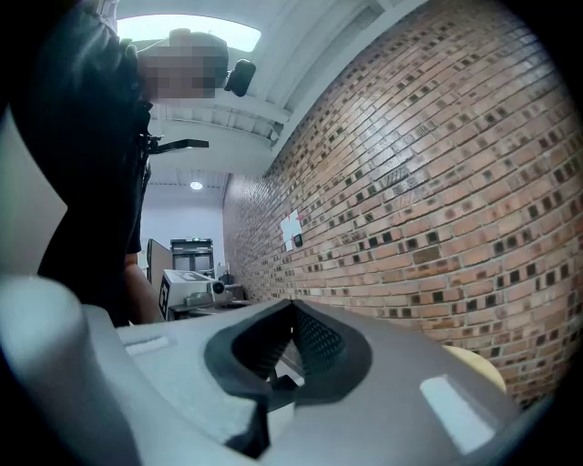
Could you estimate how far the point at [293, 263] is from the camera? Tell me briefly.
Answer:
Roughly 1220 mm from the viewpoint.
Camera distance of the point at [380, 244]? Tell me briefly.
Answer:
Looks like 600 mm.
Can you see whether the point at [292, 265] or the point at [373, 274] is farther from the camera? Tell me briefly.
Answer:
the point at [292, 265]
